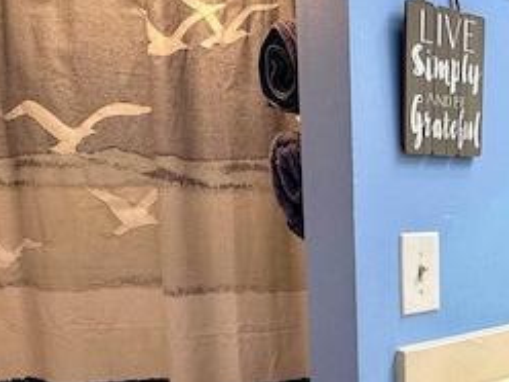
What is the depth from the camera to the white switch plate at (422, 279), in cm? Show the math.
Opposite edges: (419, 232), (420, 314)
Real size across the line of sight ≈ 13.1 cm
Apparent size = √((420 − 419)² + (314 − 232)²) = 82 px
Focal length ≈ 620 px
Distance = focal length × real size ÷ apparent size = 620 × 13.1 ÷ 82 = 99.0 cm
